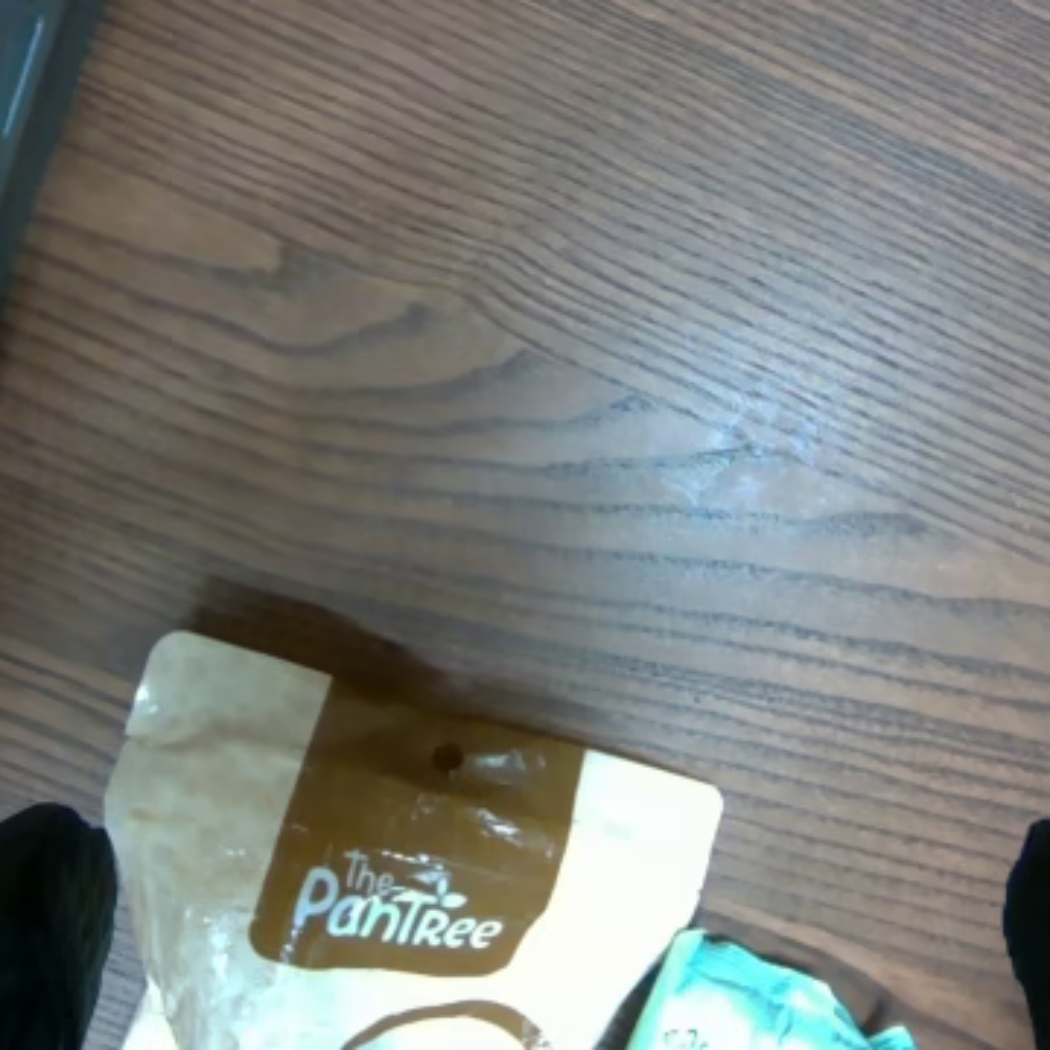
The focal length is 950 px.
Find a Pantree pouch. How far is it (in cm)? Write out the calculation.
Pixel: (412, 873)
Edges: (106, 818), (644, 973)
Size in the image = √((644 - 106)² + (973 - 818)²) = 560 px
Physical size ≈ 14.3 cm
Depth = focal length × physical size / size in the image = 950 × 14.3 / 560 = 24.3 cm
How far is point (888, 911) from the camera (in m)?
0.27
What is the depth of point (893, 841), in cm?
26.9
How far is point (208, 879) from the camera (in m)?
0.22
